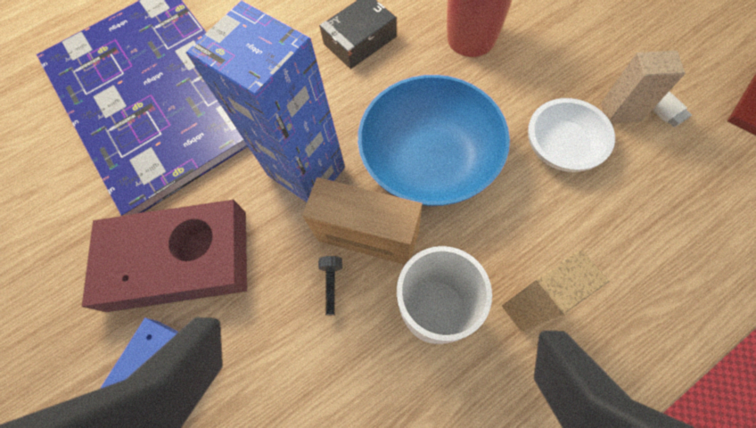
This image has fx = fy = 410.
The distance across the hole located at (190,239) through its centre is 3.5cm.
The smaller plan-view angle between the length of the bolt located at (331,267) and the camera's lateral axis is 88°.
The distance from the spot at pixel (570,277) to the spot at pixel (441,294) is 10.9cm.
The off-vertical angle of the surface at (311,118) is 0°.
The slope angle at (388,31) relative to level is 90°.
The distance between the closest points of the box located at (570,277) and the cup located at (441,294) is 2.3cm.
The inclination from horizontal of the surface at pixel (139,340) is 0°.
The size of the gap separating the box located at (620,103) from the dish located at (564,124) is 1.0cm.
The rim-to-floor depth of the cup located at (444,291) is 7.2cm.
